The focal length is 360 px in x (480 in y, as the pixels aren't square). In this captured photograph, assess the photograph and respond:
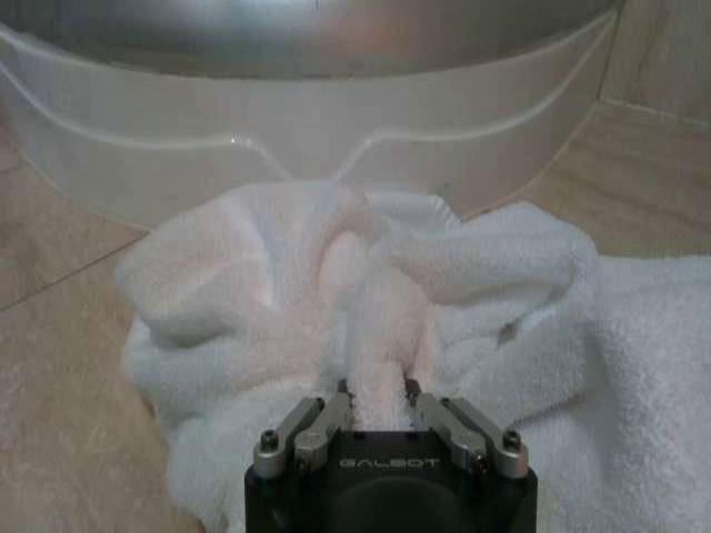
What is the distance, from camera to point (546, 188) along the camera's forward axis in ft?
1.68

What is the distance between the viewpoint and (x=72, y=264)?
0.46 meters

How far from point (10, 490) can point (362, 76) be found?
0.43 metres

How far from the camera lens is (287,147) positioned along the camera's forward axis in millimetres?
401

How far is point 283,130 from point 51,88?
0.30 m

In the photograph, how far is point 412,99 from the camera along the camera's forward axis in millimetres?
413

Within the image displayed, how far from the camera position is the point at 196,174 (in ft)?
1.36

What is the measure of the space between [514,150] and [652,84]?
1.274 ft

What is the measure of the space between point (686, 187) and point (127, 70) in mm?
720

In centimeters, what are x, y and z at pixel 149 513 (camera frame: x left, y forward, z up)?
(16.8, 28.2, -14.1)

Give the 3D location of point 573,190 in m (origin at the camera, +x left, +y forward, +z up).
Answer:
(-0.299, 0.505, 0.091)

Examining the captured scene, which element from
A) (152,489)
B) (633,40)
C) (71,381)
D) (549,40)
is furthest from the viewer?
(633,40)

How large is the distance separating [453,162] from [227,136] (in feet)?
0.90

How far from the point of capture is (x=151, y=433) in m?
0.32

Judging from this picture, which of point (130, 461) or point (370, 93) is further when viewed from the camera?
point (370, 93)

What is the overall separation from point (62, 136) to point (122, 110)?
4.12 inches

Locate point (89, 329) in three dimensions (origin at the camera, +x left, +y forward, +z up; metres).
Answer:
(0.306, 0.399, -0.045)

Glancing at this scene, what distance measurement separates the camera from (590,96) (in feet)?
2.16

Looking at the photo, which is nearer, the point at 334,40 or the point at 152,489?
the point at 152,489

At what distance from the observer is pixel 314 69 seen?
386 mm

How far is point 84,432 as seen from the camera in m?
0.33

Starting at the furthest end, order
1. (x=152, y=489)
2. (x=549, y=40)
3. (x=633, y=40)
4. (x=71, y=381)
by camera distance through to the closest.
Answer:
(x=633, y=40) → (x=549, y=40) → (x=71, y=381) → (x=152, y=489)

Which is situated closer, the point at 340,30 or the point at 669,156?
the point at 340,30
